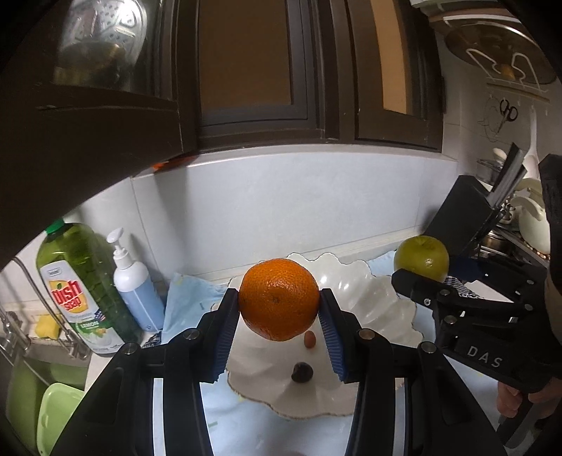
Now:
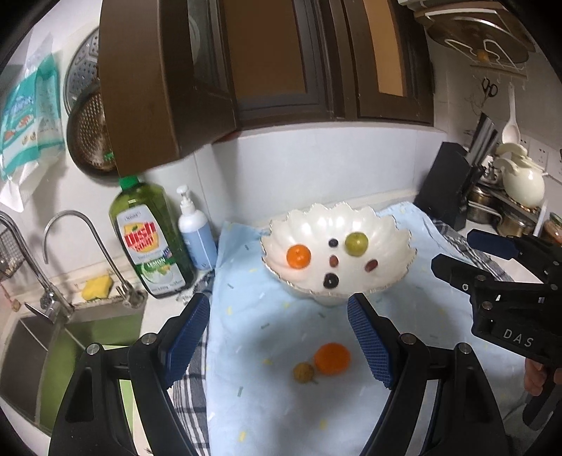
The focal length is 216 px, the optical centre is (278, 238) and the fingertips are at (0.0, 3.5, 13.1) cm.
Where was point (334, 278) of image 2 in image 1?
[306, 370]
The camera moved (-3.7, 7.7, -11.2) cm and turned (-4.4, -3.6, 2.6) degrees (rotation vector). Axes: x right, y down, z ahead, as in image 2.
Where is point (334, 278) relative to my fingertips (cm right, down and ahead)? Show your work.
Match in image 1: (306, 370)
Lens distortion: too large to triangulate
Depth by eye: about 35.2 cm
Right of the camera: about 9.5 cm
Down from the camera: about 6.7 cm
Offset = (right, down, depth) - fingertips = (9.5, 6.7, 35.2) - (0.0, 3.5, 13.1) = (9.5, 3.2, 22.1) cm
Between the fingers? no
